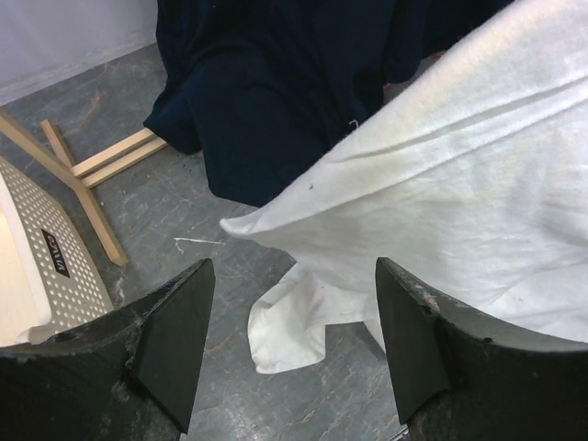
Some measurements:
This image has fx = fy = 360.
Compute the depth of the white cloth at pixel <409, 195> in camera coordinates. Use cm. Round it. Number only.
15
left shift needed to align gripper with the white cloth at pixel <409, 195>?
no
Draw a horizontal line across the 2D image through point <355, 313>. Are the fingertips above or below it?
above
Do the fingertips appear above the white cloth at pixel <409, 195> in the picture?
no
